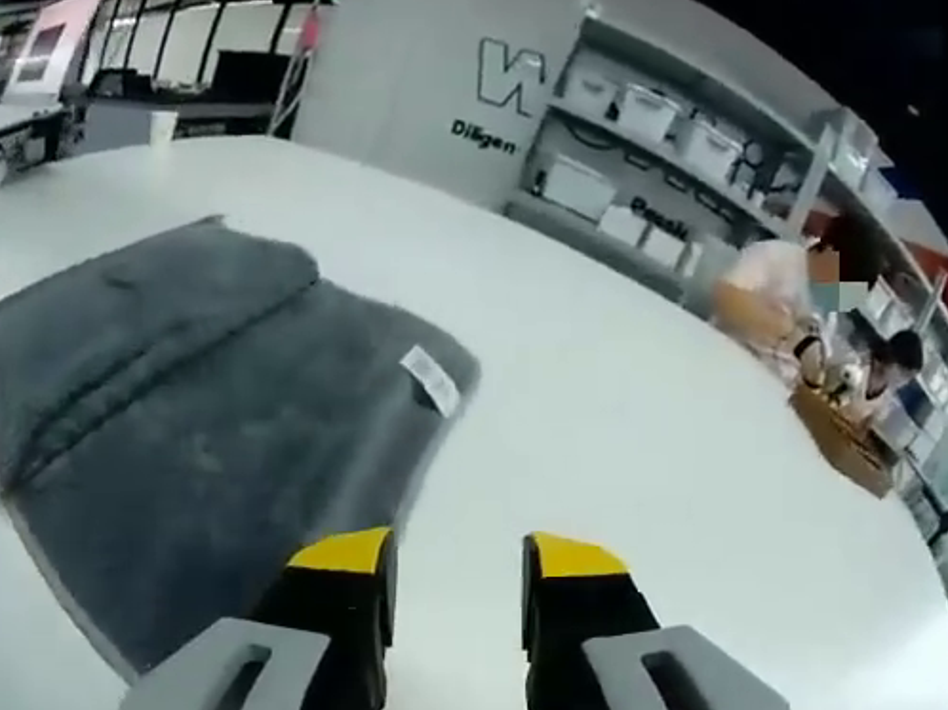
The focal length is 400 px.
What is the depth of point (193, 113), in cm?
172.4
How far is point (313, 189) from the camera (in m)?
0.676
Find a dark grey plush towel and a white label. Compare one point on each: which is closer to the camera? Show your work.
Dark grey plush towel: at (185, 408), depth ~ 20.0 cm
White label: at (417, 362), depth ~ 29.3 cm
Comparison: 20.0 < 29.3
Closer to the camera: dark grey plush towel
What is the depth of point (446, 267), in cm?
54.6
